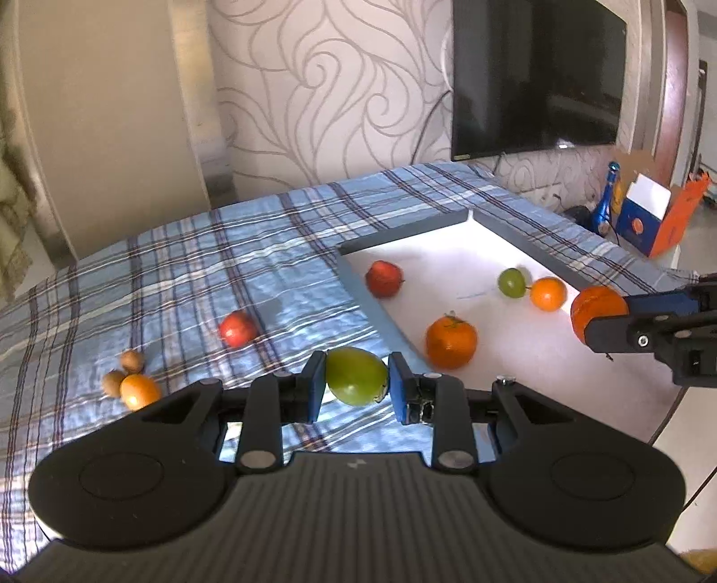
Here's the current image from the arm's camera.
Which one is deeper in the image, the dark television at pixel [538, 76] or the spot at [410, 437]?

the dark television at pixel [538, 76]

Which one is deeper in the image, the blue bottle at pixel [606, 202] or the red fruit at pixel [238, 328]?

the blue bottle

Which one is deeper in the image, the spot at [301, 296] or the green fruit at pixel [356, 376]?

the spot at [301, 296]

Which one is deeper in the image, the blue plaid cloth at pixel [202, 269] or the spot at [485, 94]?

the spot at [485, 94]

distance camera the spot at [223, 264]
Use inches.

about 15.1 in

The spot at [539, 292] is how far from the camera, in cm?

about 26.9 cm

